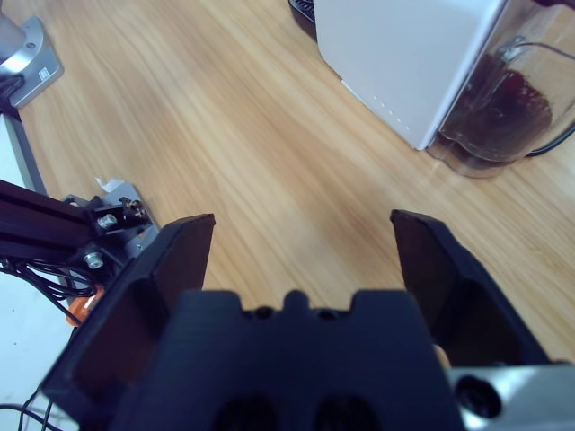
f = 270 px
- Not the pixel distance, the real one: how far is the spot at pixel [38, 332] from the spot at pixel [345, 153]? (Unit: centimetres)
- Roughly 40.5 cm
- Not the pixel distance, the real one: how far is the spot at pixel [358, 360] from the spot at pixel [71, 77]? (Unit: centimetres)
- Roughly 54.7 cm
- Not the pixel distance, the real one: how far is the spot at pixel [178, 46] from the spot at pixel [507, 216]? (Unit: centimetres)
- Roughly 45.0 cm
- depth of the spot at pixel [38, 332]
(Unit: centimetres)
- Roughly 29.9 cm
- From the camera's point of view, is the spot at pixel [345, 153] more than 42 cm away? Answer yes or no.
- No
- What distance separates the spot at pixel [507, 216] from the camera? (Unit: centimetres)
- Roughly 24.6 cm
